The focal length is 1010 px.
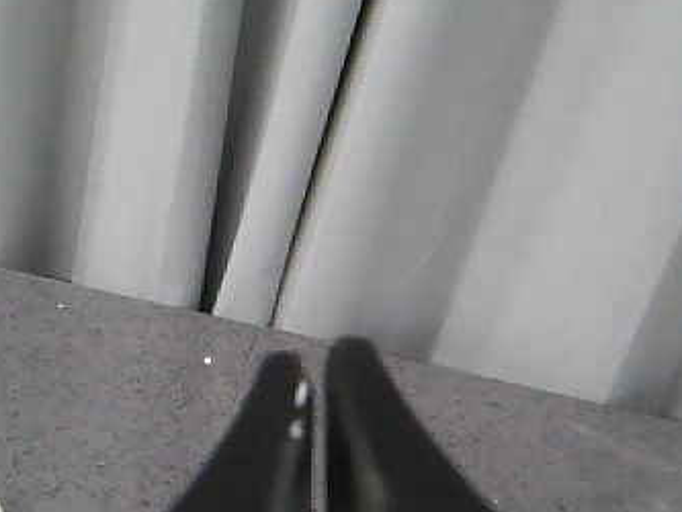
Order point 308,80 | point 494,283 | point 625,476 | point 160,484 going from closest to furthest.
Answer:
point 160,484 → point 308,80 → point 625,476 → point 494,283

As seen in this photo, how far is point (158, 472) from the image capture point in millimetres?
572

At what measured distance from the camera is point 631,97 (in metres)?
0.619

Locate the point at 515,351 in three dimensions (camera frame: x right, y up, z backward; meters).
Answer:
(0.122, -0.066, -0.728)

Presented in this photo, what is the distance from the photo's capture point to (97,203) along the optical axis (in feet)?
2.265

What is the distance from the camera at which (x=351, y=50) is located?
621 mm

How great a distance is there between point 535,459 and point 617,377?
10.1cm

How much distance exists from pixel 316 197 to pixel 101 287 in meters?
0.177

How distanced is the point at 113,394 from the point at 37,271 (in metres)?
0.162

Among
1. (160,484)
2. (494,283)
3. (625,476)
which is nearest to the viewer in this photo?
(160,484)

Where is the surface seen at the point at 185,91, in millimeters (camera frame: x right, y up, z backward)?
(-97, 102, -616)

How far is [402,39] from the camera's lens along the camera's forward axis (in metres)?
0.592

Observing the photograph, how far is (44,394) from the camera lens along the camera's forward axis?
0.604m

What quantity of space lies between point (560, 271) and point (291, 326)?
0.611 feet

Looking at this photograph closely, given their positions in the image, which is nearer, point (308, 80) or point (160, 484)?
point (160, 484)

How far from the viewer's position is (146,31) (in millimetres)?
613

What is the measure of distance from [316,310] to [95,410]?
0.169 metres

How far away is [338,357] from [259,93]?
0.537 m

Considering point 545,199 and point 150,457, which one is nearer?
point 150,457

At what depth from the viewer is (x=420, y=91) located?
0.616 m

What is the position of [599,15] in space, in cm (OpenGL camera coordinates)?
(15.7, 14.7, -60.9)

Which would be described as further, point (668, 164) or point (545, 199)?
point (545, 199)

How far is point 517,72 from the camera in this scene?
64.1 cm
